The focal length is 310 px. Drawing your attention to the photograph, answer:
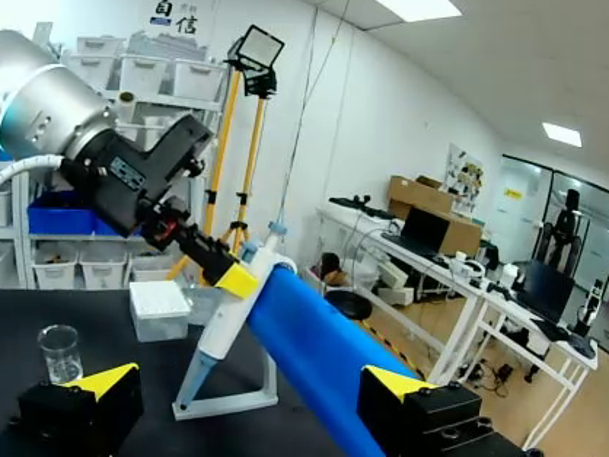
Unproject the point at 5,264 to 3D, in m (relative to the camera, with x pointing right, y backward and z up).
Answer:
(-1.881, -1.251, -0.167)

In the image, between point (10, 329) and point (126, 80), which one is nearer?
point (10, 329)

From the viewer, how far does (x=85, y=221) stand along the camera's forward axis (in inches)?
55.75

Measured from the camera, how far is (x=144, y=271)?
6.082 feet

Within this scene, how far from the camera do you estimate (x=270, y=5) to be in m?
2.120

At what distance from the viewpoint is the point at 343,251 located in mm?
3248

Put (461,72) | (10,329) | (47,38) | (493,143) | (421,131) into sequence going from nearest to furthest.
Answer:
1. (10,329)
2. (47,38)
3. (461,72)
4. (421,131)
5. (493,143)

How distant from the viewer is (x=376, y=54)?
9.250ft

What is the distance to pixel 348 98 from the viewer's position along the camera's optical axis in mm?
2799

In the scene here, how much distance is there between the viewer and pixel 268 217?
8.810 ft

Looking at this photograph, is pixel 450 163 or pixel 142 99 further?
pixel 450 163

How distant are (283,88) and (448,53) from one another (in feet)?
6.017

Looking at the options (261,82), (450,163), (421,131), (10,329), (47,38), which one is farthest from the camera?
(450,163)

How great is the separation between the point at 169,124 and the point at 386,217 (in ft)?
5.326

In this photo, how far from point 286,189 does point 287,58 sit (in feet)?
3.826

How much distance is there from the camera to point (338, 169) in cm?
295.5

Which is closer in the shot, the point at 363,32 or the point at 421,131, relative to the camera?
the point at 363,32

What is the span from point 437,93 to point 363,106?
138.4cm

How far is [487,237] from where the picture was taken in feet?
16.530

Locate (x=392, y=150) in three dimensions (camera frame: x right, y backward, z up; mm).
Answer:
(999, -3280, 875)

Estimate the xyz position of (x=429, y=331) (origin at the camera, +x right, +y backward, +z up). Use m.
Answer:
(1.184, -2.574, -0.902)

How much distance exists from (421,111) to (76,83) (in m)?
3.816

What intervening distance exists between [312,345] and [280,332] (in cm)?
4.1
